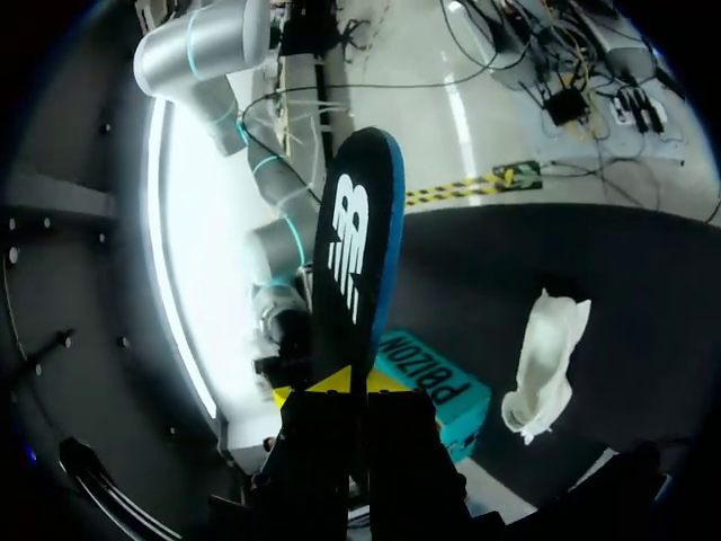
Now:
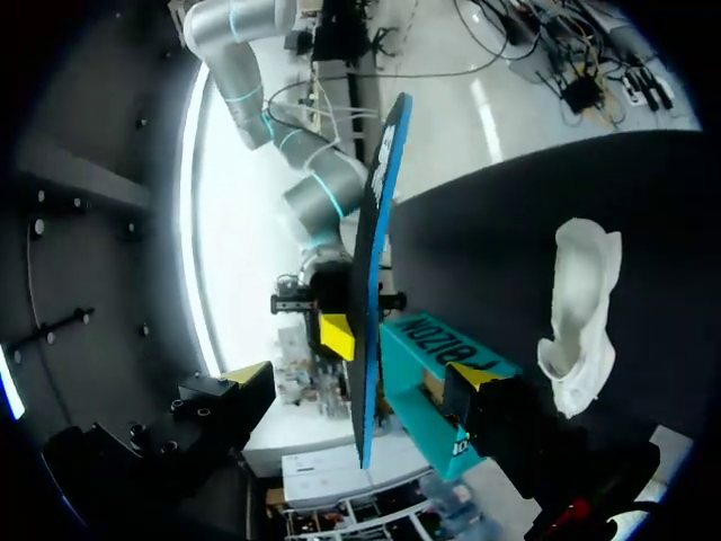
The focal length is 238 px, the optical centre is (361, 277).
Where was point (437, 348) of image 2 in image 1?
[417, 371]
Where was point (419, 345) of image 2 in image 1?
[400, 368]
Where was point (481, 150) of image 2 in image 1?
[453, 154]
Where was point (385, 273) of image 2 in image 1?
hidden
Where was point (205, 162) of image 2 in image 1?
[172, 164]
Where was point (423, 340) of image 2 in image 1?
[403, 363]
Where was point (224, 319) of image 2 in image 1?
[200, 323]
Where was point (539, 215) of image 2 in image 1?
[515, 268]
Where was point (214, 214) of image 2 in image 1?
[183, 217]
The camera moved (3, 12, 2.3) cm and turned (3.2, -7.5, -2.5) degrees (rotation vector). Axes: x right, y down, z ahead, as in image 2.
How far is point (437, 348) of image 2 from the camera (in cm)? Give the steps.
Match in image 1: (417, 371)
Lens distortion: too large to triangulate
Depth ~ 51.0 cm
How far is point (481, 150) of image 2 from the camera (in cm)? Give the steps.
Match in image 1: (453, 154)
Lens distortion: too large to triangulate
Depth ~ 120.8 cm
